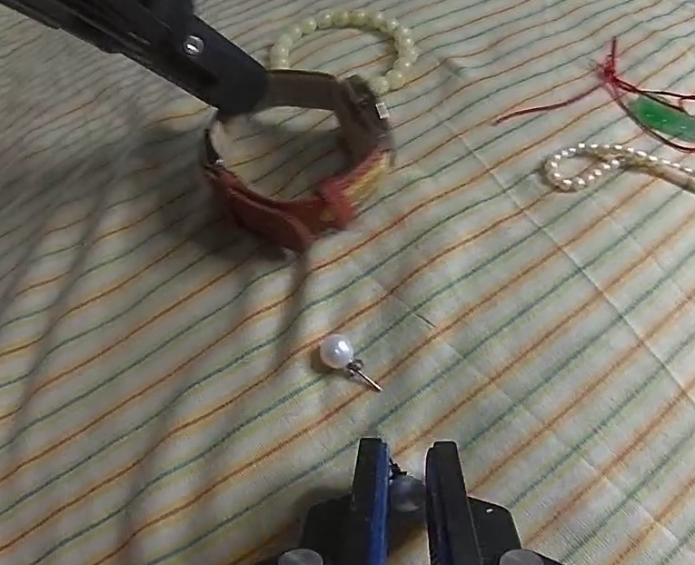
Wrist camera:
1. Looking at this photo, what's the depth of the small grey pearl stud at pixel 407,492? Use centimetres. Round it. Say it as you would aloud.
Twelve centimetres
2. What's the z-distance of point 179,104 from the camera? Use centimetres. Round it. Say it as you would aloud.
Twenty-one centimetres
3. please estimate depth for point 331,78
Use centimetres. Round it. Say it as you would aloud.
Seventeen centimetres
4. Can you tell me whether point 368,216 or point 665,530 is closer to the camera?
Point 665,530
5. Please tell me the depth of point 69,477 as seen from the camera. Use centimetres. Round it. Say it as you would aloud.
Thirteen centimetres
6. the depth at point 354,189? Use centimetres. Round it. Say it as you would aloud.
Fifteen centimetres
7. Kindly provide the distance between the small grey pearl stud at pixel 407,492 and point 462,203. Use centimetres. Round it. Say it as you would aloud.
Nine centimetres
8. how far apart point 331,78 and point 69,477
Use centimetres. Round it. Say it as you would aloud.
Fourteen centimetres
